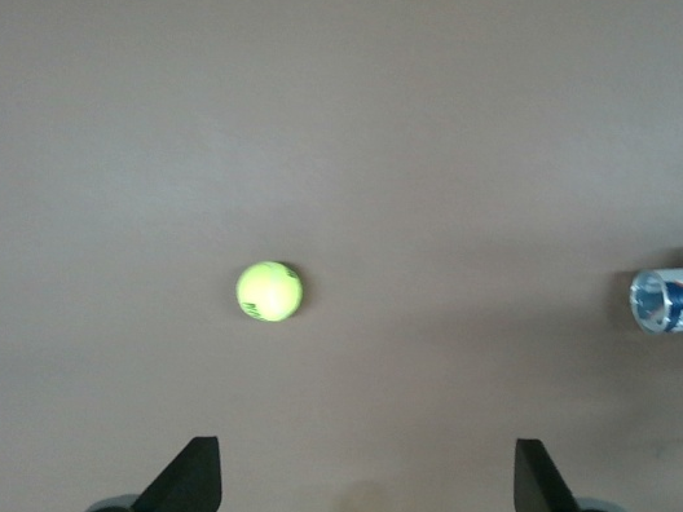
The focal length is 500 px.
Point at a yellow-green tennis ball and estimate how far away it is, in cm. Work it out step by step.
Pixel: (269, 288)
Edges: (237, 291), (302, 291)
Span in the image = 302 - 237 = 65 px
Real span ~ 7.1 cm
Depth = focal length * real span / span in the image = 500 * 7.1 / 65 = 54.6 cm
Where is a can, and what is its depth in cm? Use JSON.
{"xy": [672, 299], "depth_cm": 55.5}
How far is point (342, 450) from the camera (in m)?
0.637
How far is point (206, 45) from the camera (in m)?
0.560
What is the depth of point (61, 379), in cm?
60.3
